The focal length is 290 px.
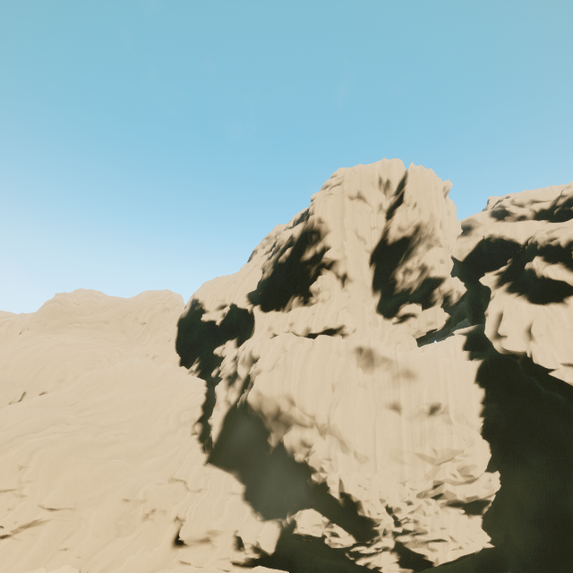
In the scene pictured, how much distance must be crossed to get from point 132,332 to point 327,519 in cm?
3999

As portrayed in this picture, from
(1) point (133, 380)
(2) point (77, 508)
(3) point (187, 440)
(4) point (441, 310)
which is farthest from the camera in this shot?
(4) point (441, 310)

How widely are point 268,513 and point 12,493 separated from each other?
1874cm

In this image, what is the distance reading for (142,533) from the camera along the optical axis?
22281 mm

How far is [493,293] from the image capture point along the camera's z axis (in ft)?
104

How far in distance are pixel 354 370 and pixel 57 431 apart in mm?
25075

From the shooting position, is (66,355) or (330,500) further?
(66,355)

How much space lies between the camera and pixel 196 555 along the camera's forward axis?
21.3 m

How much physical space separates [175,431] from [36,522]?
11.4 m

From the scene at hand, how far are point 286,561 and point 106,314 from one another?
4096 cm

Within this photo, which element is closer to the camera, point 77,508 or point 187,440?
point 77,508

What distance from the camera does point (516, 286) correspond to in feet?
96.4

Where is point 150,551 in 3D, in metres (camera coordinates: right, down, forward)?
(-10.19, 19.95, 21.53)

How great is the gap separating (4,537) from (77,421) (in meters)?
7.96

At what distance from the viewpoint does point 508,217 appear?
41625 mm

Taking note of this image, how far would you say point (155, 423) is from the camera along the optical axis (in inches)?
1153

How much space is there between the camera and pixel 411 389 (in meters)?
22.2

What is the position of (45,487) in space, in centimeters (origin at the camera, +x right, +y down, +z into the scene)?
(-1792, 1493, 2128)

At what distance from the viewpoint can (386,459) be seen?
2100 centimetres

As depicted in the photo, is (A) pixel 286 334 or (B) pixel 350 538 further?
(A) pixel 286 334

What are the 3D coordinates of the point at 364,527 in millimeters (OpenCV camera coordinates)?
(5225, 16094, 19109)

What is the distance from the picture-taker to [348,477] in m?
19.5

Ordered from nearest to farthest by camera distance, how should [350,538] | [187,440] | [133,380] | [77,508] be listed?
[350,538] → [77,508] → [187,440] → [133,380]
